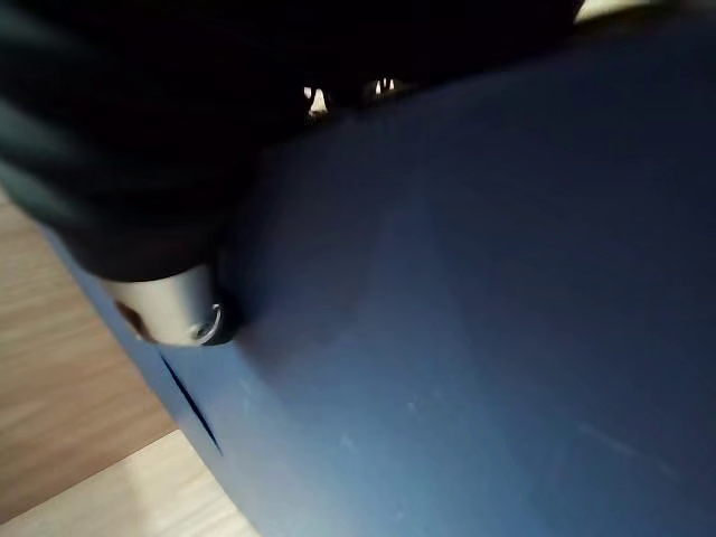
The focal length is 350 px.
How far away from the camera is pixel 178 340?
9.4 cm

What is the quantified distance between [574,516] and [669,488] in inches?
0.66

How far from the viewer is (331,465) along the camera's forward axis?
0.11m

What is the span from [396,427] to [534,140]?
61 mm

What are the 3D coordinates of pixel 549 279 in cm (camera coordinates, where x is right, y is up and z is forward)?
(2.5, 0.1, 4.3)

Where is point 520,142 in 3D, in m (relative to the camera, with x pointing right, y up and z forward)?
(0.019, 0.016, 0.038)

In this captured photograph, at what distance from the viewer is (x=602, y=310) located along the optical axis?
40mm

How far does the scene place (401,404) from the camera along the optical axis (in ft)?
0.24

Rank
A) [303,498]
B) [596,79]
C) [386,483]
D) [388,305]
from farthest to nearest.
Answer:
[303,498] > [386,483] > [388,305] > [596,79]

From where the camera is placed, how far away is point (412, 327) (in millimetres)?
61

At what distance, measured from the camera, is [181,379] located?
18.0cm

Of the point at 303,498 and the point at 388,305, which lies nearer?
the point at 388,305

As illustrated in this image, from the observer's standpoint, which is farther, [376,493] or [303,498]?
[303,498]

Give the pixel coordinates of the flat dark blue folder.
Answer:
[482,313]

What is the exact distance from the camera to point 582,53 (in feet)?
0.11

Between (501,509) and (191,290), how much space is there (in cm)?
7.8

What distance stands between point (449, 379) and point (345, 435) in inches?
1.74

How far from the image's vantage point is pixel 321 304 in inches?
2.94
